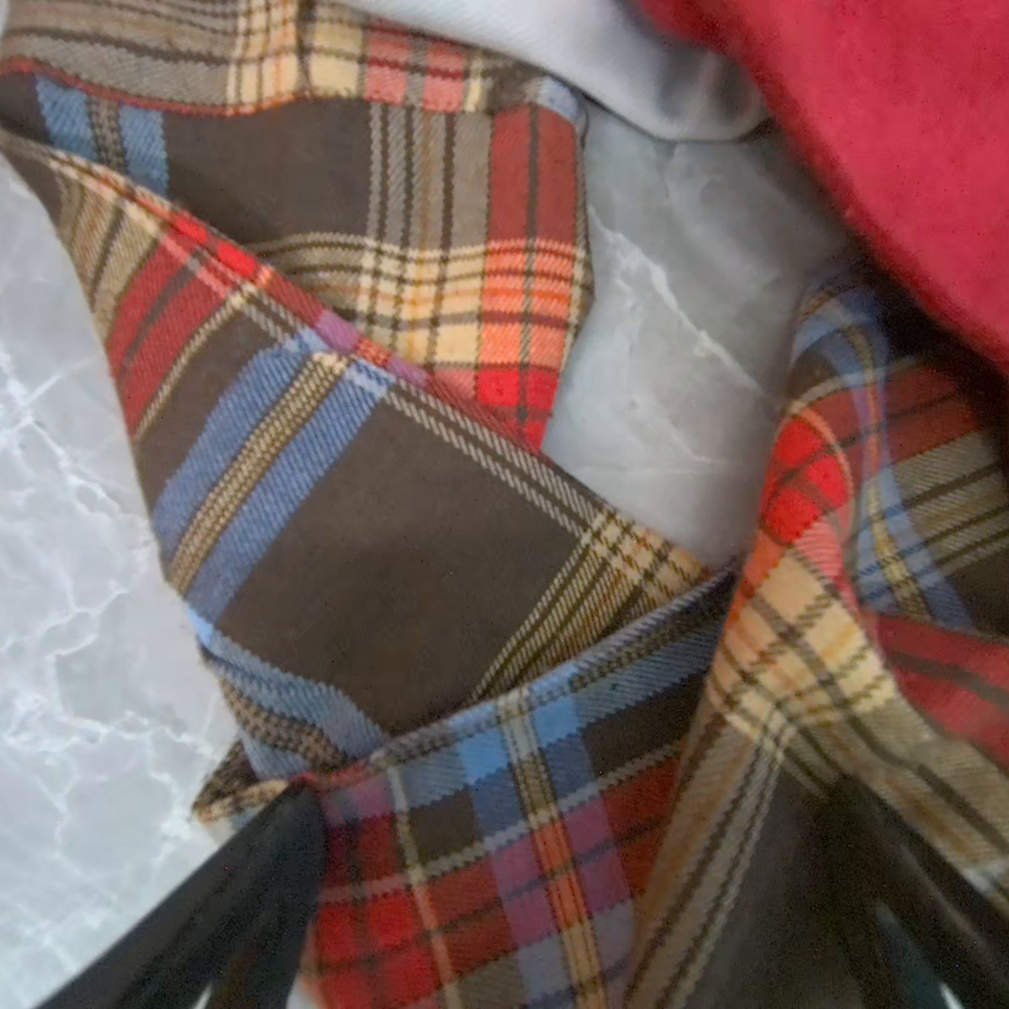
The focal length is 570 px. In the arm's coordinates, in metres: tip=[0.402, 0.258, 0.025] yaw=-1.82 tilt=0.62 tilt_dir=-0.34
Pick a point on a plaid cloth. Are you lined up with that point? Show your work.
Plaid cloth: pixel (568, 726)
Spot straight below the gripper: (567, 802)
Offset right in the image: about 0.000 m
Offset up in the image: about 0.012 m
Image right, in the arm's axes = (cos(yaw), sin(yaw)) = (cos(-1.82), sin(-1.82)) = (-0.247, -0.969)
Image up, in the arm's axes = (-sin(yaw), cos(yaw)) = (0.969, -0.247)
Move = offset right * image right + offset up * image up = 0.000 * (-0.247, -0.969) + 0.012 * (0.969, -0.247) = (0.012, -0.003) m
Target = tip + move = (0.402, 0.258) + (0.012, -0.003) = (0.414, 0.255) m
Length of the move = sqrt(0.012^2 + (-0.003)^2) = 0.012 m
Lined up (within 0.02 m)? 0.012 < 0.02, so yes
